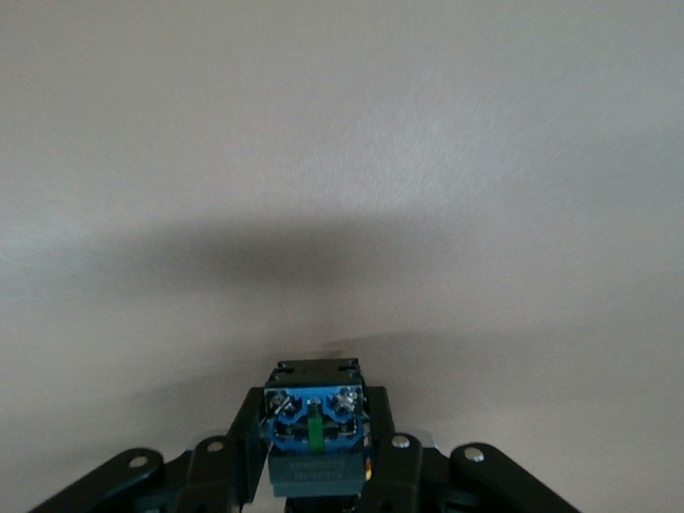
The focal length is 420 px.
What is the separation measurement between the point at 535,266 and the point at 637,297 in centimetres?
4.7

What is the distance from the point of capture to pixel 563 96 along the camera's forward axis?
0.170m

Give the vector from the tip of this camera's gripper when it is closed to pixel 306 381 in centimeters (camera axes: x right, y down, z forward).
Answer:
(-0.3, -1.5, -1.4)

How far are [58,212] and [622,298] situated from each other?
0.247 metres

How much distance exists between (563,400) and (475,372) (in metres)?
0.043

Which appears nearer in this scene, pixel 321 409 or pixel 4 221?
pixel 321 409

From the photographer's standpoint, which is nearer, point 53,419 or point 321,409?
point 321,409

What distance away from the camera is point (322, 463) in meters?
0.145

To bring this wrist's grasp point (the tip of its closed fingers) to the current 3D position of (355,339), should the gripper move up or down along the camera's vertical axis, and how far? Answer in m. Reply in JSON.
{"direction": "up", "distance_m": 0.024}

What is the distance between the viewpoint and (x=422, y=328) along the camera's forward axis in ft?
0.592

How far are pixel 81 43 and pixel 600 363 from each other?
26.0 centimetres

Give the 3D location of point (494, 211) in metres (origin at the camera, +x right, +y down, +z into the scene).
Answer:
(0.063, -0.020, 0.175)

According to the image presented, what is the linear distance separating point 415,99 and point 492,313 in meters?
0.097

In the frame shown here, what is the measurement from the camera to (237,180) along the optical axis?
0.174 metres

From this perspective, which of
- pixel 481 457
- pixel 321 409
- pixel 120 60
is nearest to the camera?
pixel 481 457

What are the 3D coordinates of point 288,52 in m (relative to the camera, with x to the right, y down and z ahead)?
(-0.023, -0.084, 0.169)

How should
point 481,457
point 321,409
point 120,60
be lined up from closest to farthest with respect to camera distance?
point 481,457 → point 321,409 → point 120,60

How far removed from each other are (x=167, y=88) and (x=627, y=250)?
0.207 meters

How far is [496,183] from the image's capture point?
174 millimetres

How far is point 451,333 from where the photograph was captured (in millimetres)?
181

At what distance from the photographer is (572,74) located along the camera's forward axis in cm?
16.9

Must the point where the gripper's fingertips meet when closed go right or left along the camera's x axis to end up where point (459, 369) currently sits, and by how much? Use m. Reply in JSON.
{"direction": "right", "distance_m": 0.061}

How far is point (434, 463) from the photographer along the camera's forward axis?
0.114m

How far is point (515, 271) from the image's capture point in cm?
17.8

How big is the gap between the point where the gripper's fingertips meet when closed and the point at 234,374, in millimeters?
43

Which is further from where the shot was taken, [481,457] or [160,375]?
[160,375]

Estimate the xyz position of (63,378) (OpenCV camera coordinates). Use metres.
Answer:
(-0.126, 0.054, 0.184)
